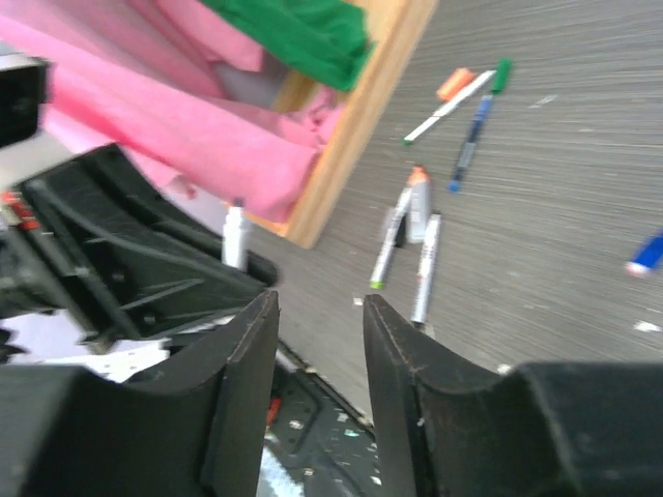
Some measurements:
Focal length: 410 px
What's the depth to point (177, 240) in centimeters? 22.1 cm
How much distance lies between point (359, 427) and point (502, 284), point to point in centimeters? 20.6 cm
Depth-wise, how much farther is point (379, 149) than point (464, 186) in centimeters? 12.1 cm
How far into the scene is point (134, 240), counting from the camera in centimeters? 19.8 cm
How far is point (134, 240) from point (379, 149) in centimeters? 42.3 cm
